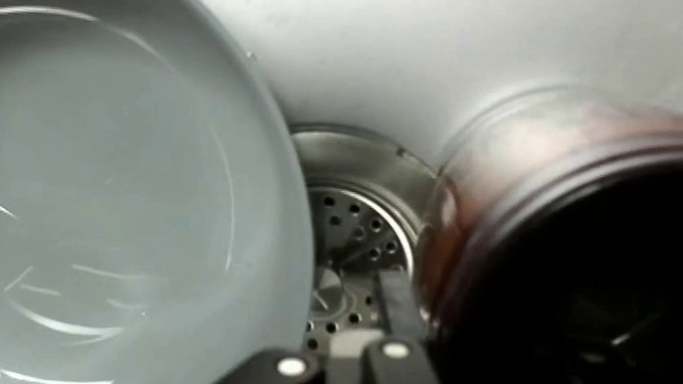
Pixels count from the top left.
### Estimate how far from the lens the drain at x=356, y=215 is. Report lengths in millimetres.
253 millimetres

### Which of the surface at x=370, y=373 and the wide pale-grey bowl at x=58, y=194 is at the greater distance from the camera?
the wide pale-grey bowl at x=58, y=194

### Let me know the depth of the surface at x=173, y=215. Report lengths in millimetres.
250 millimetres

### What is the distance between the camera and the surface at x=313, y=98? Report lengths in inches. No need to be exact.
10 inches

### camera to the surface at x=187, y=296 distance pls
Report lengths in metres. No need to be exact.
0.25 metres

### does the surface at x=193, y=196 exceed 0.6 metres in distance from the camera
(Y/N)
N

